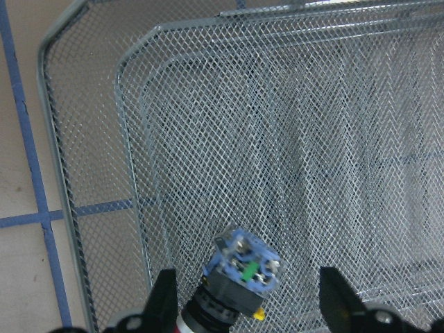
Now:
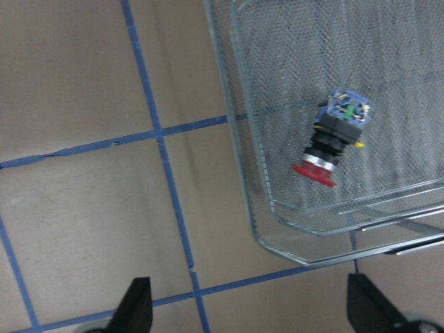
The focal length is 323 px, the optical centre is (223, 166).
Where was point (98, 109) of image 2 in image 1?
out of view
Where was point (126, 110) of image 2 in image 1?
[2, 187]
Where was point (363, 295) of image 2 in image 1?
on the gripper
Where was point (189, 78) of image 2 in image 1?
[86, 151]
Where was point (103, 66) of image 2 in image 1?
out of view
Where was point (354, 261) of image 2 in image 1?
out of view
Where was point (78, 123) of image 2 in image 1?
out of view
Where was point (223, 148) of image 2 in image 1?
[128, 238]
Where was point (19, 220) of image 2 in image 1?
out of view
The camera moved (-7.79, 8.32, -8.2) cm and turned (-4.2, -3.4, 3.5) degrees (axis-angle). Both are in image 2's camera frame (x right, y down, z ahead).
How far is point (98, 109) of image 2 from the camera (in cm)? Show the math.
In image 1: out of view, so can't triangulate
Depth ≈ 42.1 cm
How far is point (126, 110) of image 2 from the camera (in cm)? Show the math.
In image 1: (2, 187)
Lens distortion: small
With the camera's turn undone = (2, 187) rotated by (4.2, 3.4, -3.5) degrees = (31, 175)
Disparity in x = 31 − 126 = -95 px
Pixels from centre = 31 − 223 = -192 px
Depth = (focal length × move right − pixels from centre × move ahead) ÷ disparity = (323 × (-7.79) − (-192) × (-8.2)) ÷ (-95) = (-2516.17 − 1574.4) ÷ (-95) = -4090.57 ÷ (-95) = 43.1 cm
